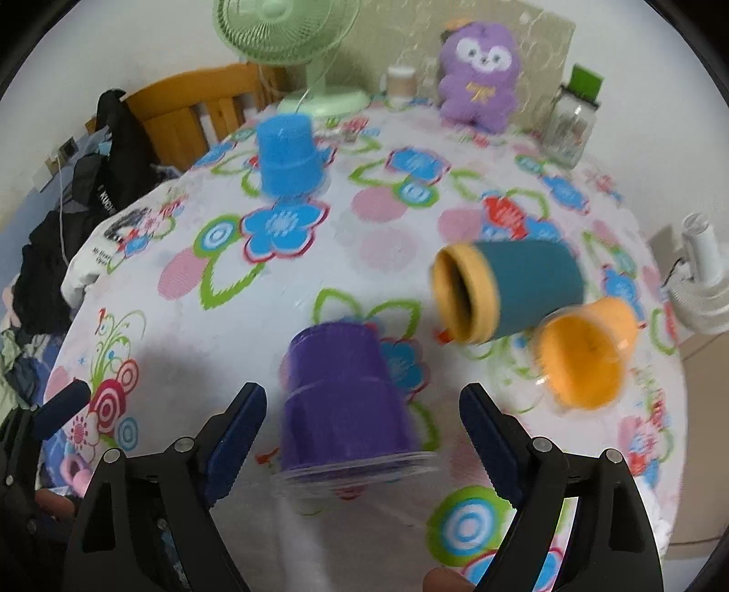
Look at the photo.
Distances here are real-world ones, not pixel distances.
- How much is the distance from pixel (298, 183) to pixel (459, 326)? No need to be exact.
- Straight line: 0.19 m.
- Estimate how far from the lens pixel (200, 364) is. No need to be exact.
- Its depth is about 0.18 m.
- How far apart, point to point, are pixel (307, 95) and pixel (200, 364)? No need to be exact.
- Roughly 0.47 m in a straight line.
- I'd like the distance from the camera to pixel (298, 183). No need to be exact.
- Around 0.24 m.
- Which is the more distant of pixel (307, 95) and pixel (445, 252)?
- I'd go with pixel (307, 95).
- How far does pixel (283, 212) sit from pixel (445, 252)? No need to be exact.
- The distance is about 0.16 m.
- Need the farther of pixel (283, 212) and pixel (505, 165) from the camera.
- Pixel (505, 165) is further.
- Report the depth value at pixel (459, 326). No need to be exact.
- Depth: 0.19 m.
